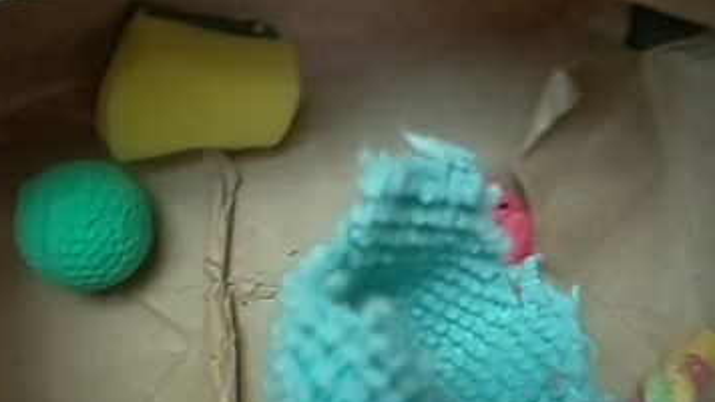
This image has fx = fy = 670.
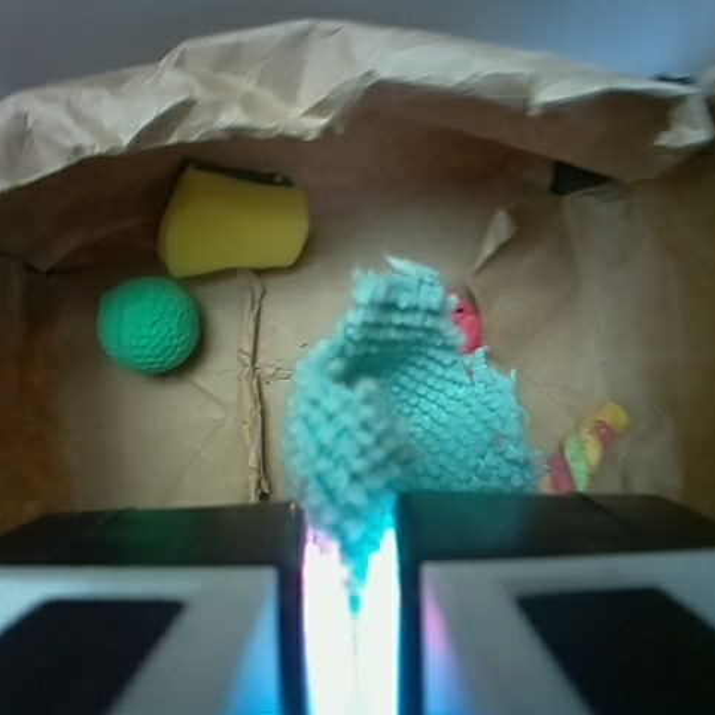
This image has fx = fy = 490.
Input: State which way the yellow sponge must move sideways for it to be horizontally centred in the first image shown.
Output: right
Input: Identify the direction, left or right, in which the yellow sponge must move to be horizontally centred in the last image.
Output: right
